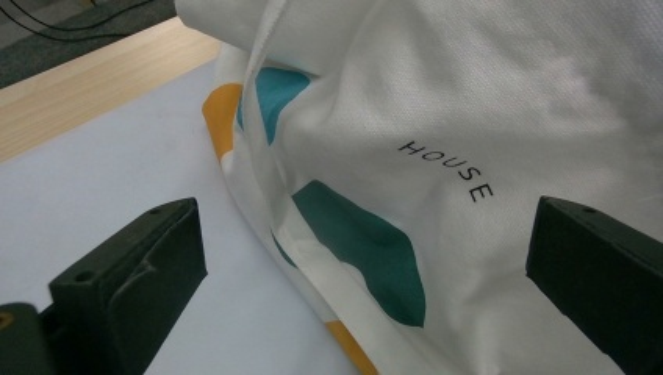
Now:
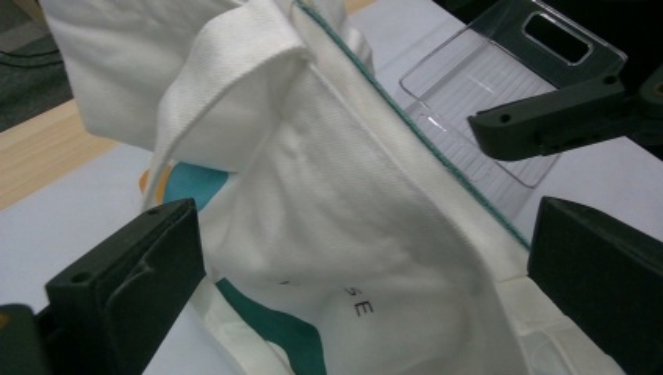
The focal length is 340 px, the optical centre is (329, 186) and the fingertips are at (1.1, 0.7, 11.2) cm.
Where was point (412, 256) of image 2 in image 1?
[587, 82]
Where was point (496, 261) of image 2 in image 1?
out of view
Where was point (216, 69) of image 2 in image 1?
out of view
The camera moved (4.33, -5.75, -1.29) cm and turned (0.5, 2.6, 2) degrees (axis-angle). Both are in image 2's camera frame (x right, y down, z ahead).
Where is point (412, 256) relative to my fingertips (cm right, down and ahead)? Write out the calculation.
In image 1: (587, 82)
Lens distortion: small
With the camera's turn undone = (587, 82) rotated by (-0.5, -2.6, -2) degrees = (559, 80)
Shift in y = 80 - 256 = -176 px
Pixels from centre = 80 - 186 = -106 px
Depth = (focal length × move down - pixels from centre × move ahead) / shift = (340 × (-5.75) - (-106) × (-1.29)) / (-176) = (-1955 - 136.74) / (-176) = -2091.74 / (-176) = 11.9 cm
Right of the camera = (x - centre x) × depth / focal length = (412 - 329) × 11.9 / 340 = 2.9 cm
Down from the camera = (y - centre y) × depth / focal length = (256 - 186) × 11.9 / 340 = 2.5 cm
Offset = (right, down, depth) - fingertips = (2.9, 2.5, 11.9) - (1.1, 0.7, 11.2) = (1.8, 1.8, 0.7) cm
Is that point where the fingertips would close? no
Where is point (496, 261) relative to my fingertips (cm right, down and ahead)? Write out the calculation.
In image 1: out of view, so can't triangulate
Depth by eye ≈ 11.3 cm
Right of the camera = (x - centre x) × depth / focal length = (496 - 329) × 11.3 / 340 = 5.6 cm
Down from the camera = (y - centre y) × depth / focal length = (261 - 186) × 11.3 / 340 = 2.5 cm
Offset = (right, down, depth) - fingertips = (5.6, 2.5, 11.3) - (1.1, 0.7, 11.2) = (4.5, 1.8, 0.1) cm
Is that point where the fingertips would close? maybe
